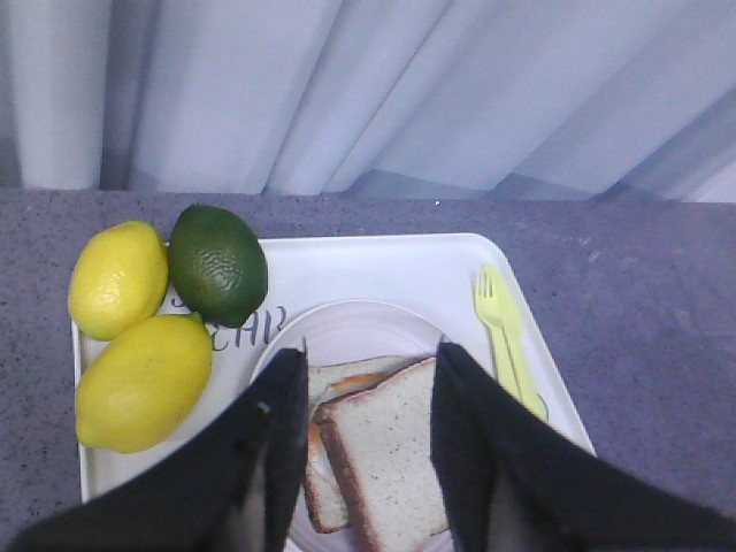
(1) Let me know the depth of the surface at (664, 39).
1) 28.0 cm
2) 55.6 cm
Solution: 2)
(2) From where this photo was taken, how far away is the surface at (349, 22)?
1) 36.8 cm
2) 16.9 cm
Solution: 1)
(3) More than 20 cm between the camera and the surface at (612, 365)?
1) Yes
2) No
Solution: 1)
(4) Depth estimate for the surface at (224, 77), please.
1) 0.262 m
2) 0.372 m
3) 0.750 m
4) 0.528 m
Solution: 2)
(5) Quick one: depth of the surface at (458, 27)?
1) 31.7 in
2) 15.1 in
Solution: 2)
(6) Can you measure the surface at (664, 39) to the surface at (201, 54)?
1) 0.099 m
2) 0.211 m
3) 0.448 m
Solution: 3)
